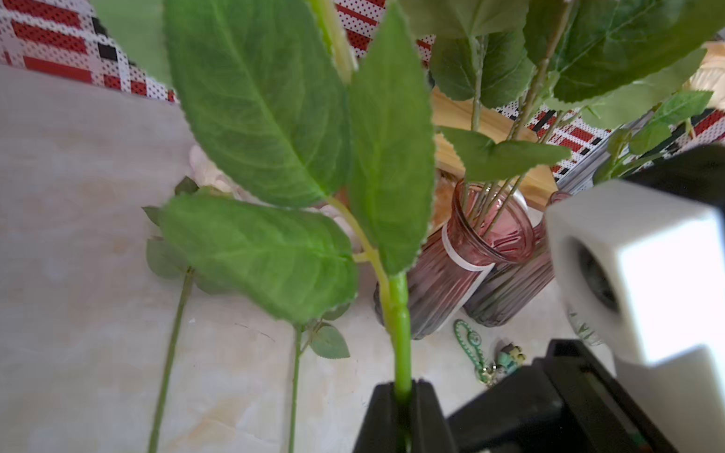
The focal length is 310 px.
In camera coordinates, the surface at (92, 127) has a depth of 450 mm.
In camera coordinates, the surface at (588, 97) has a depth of 131 mm.
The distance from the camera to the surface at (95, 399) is 307 mm.
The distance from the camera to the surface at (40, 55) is 477 mm.
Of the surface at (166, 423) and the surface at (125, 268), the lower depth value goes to the surface at (166, 423).
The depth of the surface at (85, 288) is 349 mm.
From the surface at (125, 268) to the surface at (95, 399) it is 119 mm.
